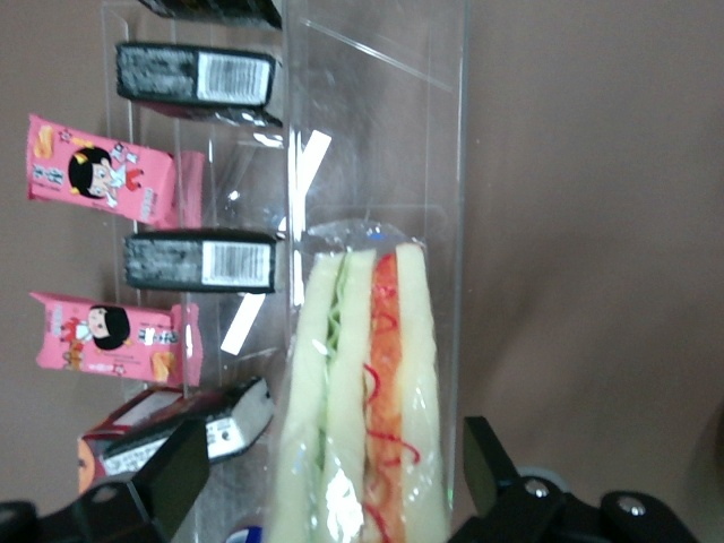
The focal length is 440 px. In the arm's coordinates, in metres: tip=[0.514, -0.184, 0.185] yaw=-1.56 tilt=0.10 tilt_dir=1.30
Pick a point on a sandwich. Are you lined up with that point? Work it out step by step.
Sandwich: pixel (358, 468)
Going straight down, the gripper lands at: (339, 421)
Gap right in the image ≈ 0.009 m
Gap up in the image ≈ -0.003 m
Image right, in the arm's axes = (cos(yaw), sin(yaw)) = (cos(-1.56), sin(-1.56)) = (0.011, -1.000)
Image up, in the arm's axes = (-sin(yaw), cos(yaw)) = (1.000, 0.011)
Move = gap right · image right + gap up · image up = 0.009 · (0.011, -1.000) + (-0.003) · (1.000, 0.011) = (-0.003, -0.009) m
New position = tip + move = (0.514, -0.184) + (-0.003, -0.009) = (0.511, -0.193) m
Length of the move = √((-0.003)² + (-0.009)²) = 0.009 m
Lined up (within 0.02 m)? 0.009 < 0.02, so yes
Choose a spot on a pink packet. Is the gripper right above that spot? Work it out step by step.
Pink packet: pixel (129, 342)
Going straight down, the gripper lands at: (339, 421)
Gap right in the image ≈ -0.166 m
Gap up in the image ≈ -0.005 m (measured parallel to the ground, though from here the point appears above the landing spot)
Image right, in the arm's axes = (cos(yaw), sin(yaw)) = (cos(-1.56), sin(-1.56)) = (0.011, -1.000)
Image up, in the arm's axes = (-sin(yaw), cos(yaw)) = (1.000, 0.011)
Move = gap right · image right + gap up · image up = -0.166 · (0.011, -1.000) + (-0.005) · (1.000, 0.011) = (-0.007, 0.166) m
New position = tip + move = (0.514, -0.184) + (-0.007, 0.166) = (0.507, -0.018) m
Length of the move = √((-0.007)² + 0.166²) = 0.166 m
Lined up (within 0.02 m)? 0.166 ≥ 0.02, so no
